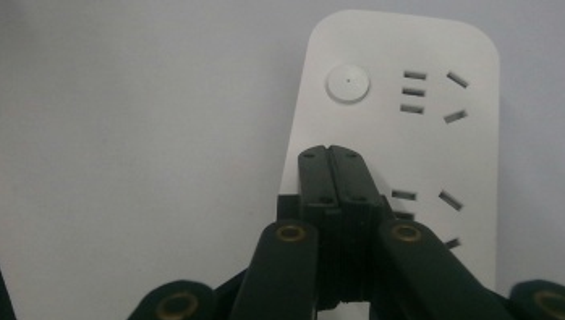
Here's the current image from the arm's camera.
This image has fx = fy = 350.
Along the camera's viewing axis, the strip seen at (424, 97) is 11.7cm out.
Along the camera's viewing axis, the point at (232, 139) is 15.3cm out.
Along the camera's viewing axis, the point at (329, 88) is 11.9cm out.
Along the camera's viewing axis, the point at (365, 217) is 7.3cm out.
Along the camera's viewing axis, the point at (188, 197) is 14.8cm out.
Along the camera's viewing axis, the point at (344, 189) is 7.7cm out.
